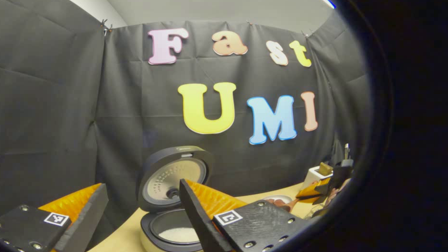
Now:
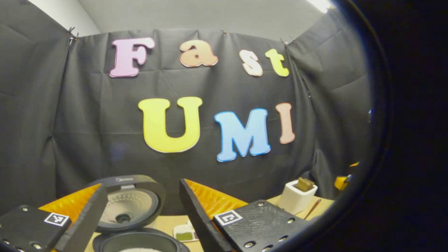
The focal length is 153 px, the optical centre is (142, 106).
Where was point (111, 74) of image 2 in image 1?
[150, 61]
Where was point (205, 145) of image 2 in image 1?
[239, 128]
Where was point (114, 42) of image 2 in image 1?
[149, 32]
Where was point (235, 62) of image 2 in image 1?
[263, 52]
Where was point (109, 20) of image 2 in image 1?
[136, 14]
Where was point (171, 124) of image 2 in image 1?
[208, 107]
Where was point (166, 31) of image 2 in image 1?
[197, 22]
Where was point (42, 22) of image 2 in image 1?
[77, 14]
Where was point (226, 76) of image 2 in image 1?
[255, 65]
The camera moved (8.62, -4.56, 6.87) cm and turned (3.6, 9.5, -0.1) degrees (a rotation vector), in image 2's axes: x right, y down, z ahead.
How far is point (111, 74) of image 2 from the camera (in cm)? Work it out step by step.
Match in image 1: (150, 61)
Lens distortion: too large to triangulate
Depth: about 93.7 cm
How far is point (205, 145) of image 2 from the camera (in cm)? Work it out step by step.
Match in image 1: (239, 128)
Lens distortion: too large to triangulate
Depth: about 71.6 cm
